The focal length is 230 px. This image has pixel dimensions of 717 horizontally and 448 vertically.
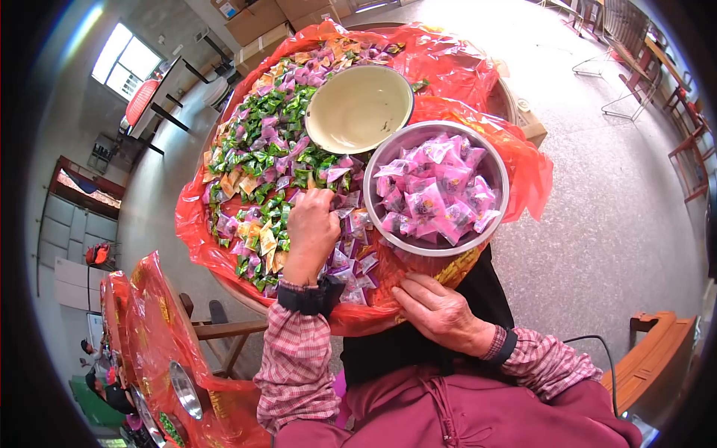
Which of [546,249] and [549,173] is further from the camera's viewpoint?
[546,249]

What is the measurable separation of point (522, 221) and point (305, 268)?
0.960 metres

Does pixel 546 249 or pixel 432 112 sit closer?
pixel 432 112

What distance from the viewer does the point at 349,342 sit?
1.618 feet

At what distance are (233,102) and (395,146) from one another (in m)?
0.638

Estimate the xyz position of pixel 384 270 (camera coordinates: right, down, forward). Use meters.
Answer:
(0.014, 0.071, 0.366)

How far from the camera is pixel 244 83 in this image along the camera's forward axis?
582 mm

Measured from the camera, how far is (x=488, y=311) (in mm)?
370

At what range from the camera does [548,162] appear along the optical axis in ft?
1.037

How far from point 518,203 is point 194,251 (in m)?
0.718

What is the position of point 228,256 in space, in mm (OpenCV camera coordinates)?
(-338, 70, 445)

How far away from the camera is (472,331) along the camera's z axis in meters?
0.279

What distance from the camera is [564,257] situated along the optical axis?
30.82 inches

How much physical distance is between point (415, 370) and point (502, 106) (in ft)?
1.742

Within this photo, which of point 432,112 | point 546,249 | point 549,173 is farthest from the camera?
point 546,249

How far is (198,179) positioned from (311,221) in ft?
1.669

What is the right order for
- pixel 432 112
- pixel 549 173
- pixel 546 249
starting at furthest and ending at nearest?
pixel 546 249, pixel 432 112, pixel 549 173

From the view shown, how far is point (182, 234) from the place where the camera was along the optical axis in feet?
1.435

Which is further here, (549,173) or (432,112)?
(432,112)

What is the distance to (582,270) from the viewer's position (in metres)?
0.738

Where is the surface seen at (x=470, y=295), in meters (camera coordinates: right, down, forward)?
(0.177, 0.127, 0.387)

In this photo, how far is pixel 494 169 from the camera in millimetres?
308

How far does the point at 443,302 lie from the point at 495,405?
16.2cm
